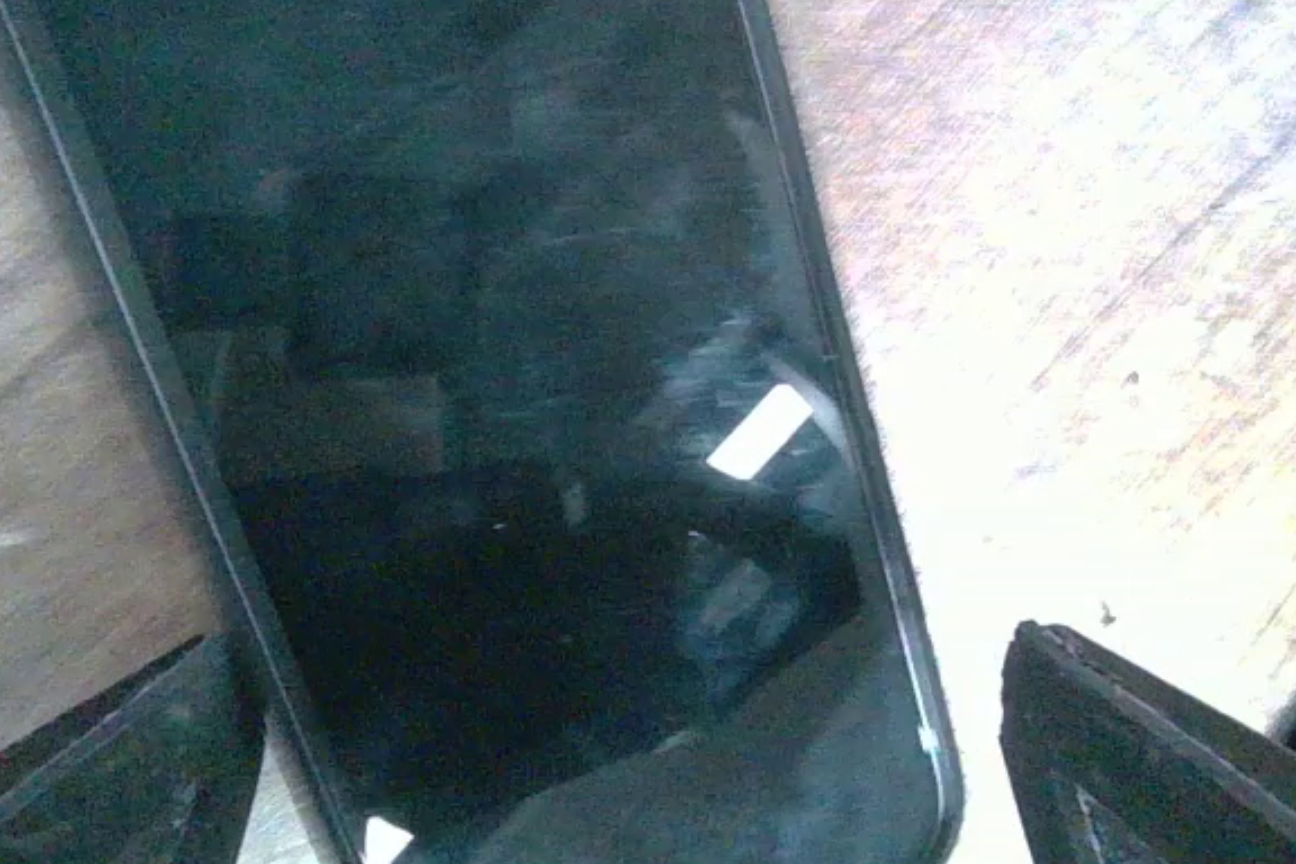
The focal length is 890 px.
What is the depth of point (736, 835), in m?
0.12
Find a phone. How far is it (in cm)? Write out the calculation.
Location: (415, 104)
Edge pixels: (167, 422), (825, 252)
Size in the image = √((825 − 167)² + (422 − 252)²) = 680 px
Actual size ≈ 8.1 cm
Depth = focal length × actual size / size in the image = 890 × 8.1 / 680 = 10.6 cm
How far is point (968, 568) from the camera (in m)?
0.13
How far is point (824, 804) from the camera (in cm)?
12.2
